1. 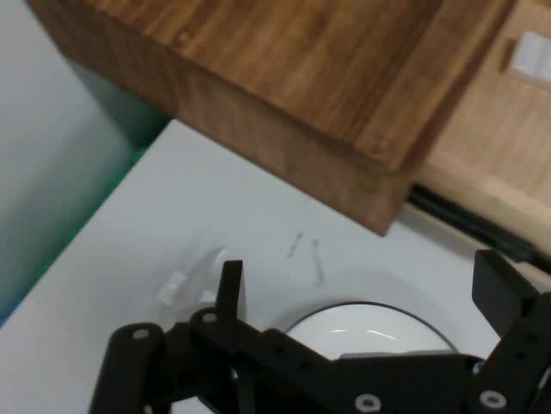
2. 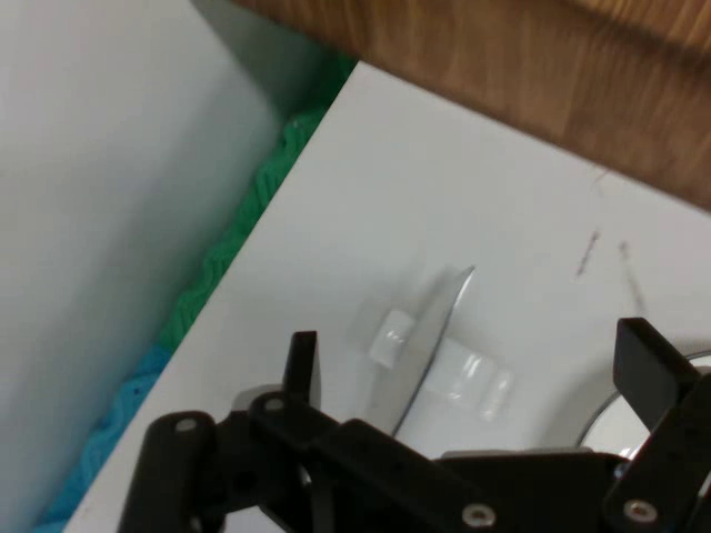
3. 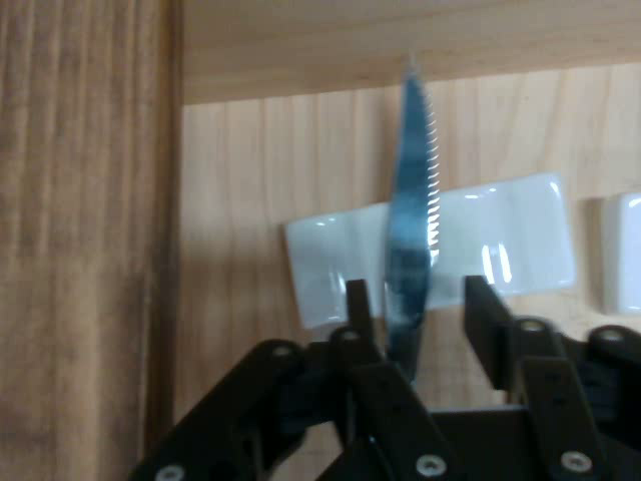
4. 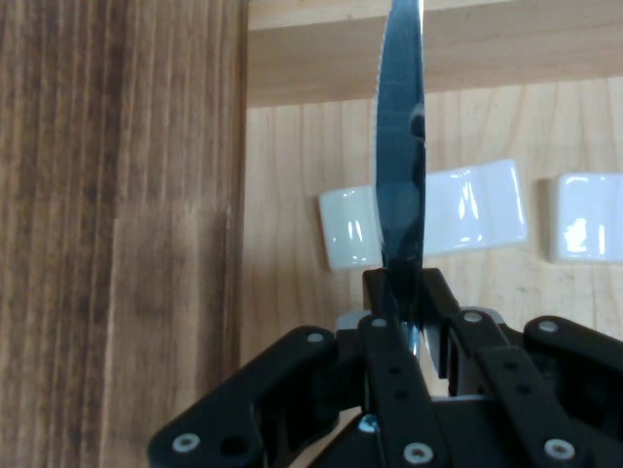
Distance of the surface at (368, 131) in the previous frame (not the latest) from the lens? Approx. 26.4 cm
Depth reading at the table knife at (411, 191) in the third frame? Approx. 23.5 cm
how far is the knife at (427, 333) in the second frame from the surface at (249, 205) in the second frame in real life Approx. 31.1 cm
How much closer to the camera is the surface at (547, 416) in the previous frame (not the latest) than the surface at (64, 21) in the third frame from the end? 29.5 cm
